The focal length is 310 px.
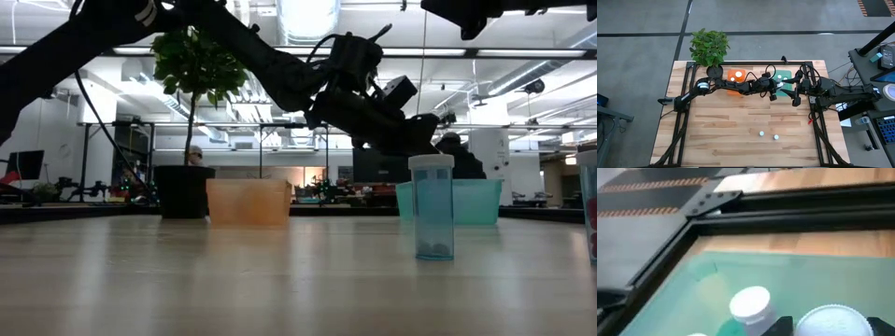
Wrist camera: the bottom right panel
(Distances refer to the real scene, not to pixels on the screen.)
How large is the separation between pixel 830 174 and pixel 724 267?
0.272 m

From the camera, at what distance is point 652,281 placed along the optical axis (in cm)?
34.5

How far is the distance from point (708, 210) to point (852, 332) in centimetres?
34.8

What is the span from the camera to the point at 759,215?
14.88 inches

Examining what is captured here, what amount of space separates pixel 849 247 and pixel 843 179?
0.511 feet

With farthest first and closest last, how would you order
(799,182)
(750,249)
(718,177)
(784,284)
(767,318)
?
1. (718,177)
2. (799,182)
3. (750,249)
4. (784,284)
5. (767,318)

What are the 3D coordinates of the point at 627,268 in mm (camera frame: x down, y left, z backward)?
(113, 740, -2127)

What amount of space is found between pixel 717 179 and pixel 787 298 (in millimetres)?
2762

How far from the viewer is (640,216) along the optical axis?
2.715 meters

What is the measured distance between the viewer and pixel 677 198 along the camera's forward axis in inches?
109.79

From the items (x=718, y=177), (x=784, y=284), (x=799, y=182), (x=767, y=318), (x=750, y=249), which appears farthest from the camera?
(x=718, y=177)

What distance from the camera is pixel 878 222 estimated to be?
30.6 centimetres

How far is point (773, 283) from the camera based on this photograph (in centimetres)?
23.6

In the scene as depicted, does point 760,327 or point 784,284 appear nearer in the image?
point 760,327

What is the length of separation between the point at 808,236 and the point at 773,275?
0.403ft

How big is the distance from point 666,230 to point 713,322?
7.281ft

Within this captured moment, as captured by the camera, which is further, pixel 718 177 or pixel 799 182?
pixel 718 177

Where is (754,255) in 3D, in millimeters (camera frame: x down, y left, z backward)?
(3, -7, -236)

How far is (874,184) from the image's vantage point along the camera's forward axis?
353mm

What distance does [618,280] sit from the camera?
2.043 m

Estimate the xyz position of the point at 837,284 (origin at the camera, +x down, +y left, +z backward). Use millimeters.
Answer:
(23, -65, -212)

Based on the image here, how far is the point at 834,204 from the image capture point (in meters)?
0.363
